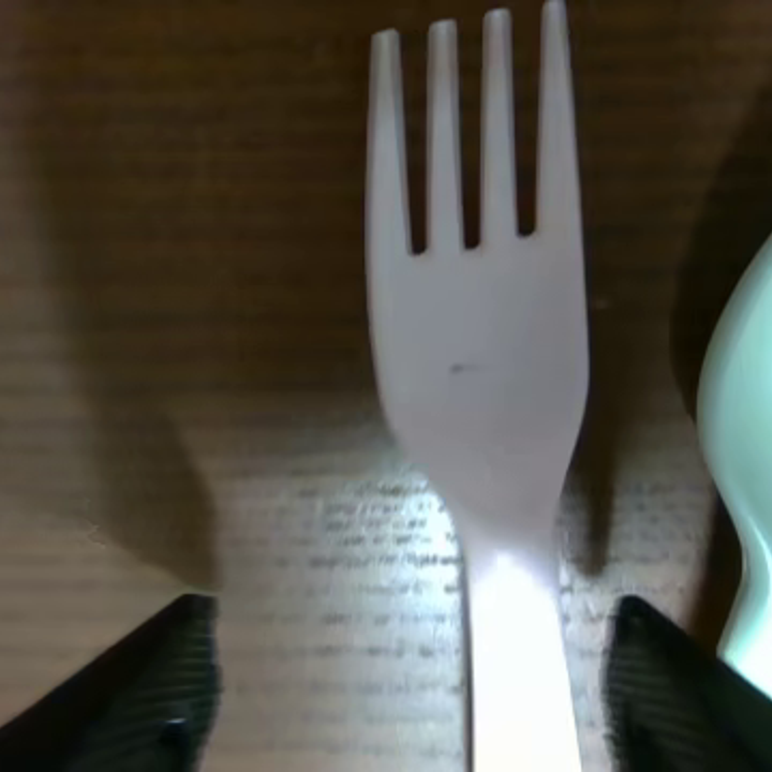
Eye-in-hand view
- how much up/down does the arm need to go, in the gripper's own frame, to face the white fork at pixel <477, 309> straight on
In inches, please. Reply in plain English.
- In the gripper frame, the white fork at pixel <477, 309>'s up/down displacement from the approach line is 1.7 inches up.
- In this picture, how far from the camera is the white fork at pixel <477, 309> in inches? Reply in plain English.
- From the lens, the white fork at pixel <477, 309> is about 3.3 inches away.
- How far must the arm move sideways so the gripper is aligned with the white fork at pixel <477, 309> in inches? Reply in plain English.
- I need to move sideways to line up with the white fork at pixel <477, 309>, and the move is 0.4 inches right.
